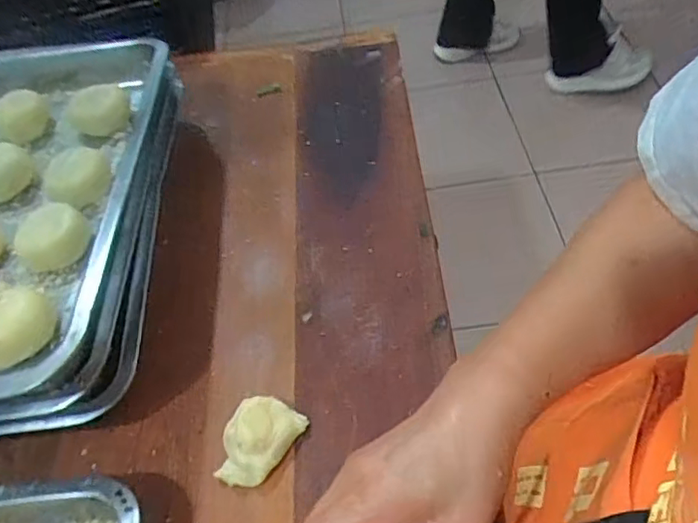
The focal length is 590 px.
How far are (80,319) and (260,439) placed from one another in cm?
13.8

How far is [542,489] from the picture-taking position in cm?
38.2

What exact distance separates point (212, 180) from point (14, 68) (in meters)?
0.23

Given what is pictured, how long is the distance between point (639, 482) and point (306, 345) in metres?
0.24

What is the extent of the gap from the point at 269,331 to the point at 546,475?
0.736ft

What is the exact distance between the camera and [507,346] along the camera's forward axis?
0.33 metres

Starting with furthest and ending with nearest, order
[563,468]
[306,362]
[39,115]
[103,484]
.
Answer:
[39,115], [306,362], [563,468], [103,484]

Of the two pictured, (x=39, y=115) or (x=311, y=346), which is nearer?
(x=311, y=346)

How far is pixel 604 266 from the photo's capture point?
357mm

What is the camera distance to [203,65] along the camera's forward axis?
744 mm

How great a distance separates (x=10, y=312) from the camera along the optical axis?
38.1 cm

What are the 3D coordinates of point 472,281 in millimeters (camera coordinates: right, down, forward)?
(346, 55, 1655)

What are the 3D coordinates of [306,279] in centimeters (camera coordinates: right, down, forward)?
(-3.6, 1.5, 49.9)

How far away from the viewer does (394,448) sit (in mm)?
308

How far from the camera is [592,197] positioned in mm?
1497

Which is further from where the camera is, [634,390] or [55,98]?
[55,98]

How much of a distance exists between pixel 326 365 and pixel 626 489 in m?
0.21

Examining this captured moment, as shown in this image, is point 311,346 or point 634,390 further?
point 311,346

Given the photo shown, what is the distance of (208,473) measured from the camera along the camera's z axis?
0.40m

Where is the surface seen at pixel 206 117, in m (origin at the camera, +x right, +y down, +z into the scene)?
(-0.181, -0.184, 0.752)

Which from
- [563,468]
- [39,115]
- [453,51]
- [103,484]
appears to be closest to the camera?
[103,484]

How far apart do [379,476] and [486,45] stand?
5.146 ft

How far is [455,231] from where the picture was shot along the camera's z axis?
155.5cm
